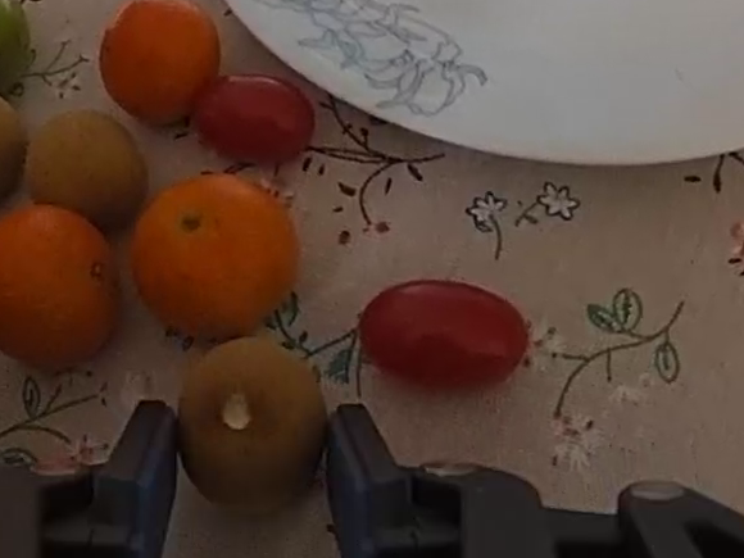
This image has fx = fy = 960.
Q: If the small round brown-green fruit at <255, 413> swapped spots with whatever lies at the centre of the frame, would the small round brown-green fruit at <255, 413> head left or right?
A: right
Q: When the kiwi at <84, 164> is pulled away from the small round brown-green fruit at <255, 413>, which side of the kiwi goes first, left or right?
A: left
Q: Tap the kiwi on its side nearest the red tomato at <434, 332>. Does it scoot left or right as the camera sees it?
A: left
